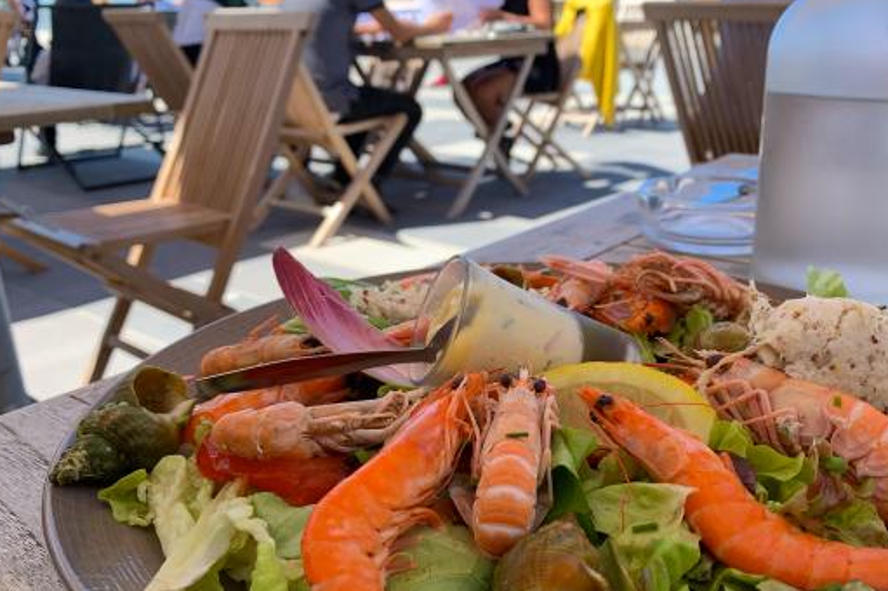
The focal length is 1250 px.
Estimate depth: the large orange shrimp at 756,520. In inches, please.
Estimated at 12.3 inches.
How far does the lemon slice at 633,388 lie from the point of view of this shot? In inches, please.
Maybe 14.2 inches.
